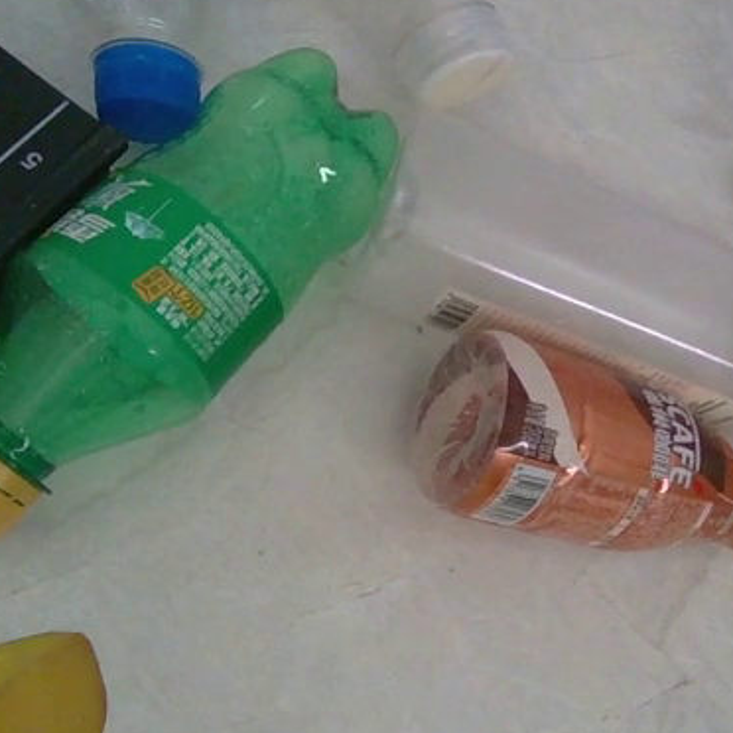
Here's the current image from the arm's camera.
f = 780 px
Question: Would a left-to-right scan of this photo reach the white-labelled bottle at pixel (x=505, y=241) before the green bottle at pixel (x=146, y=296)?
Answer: no

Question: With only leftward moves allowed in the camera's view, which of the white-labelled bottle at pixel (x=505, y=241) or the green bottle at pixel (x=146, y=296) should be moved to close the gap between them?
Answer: the white-labelled bottle

